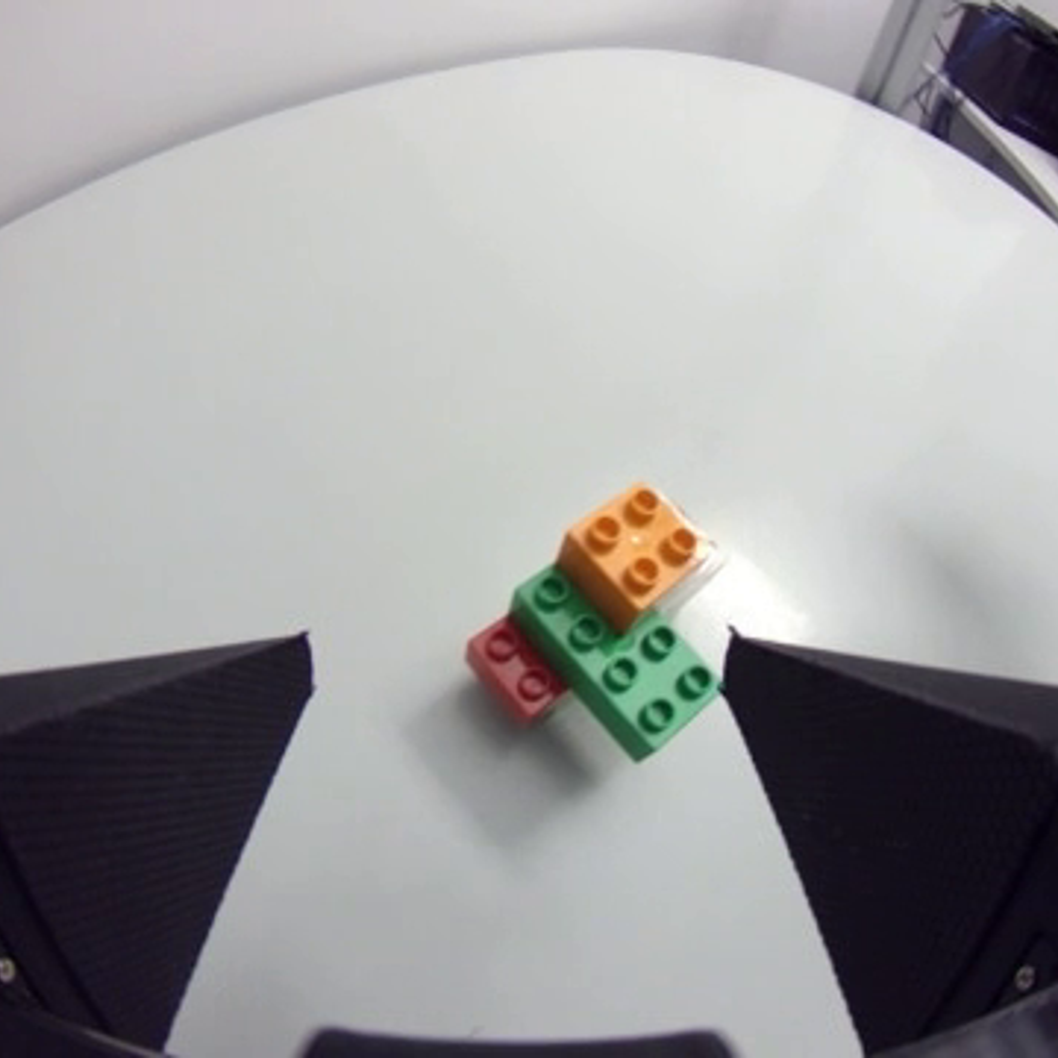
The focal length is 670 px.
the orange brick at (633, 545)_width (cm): 3.7
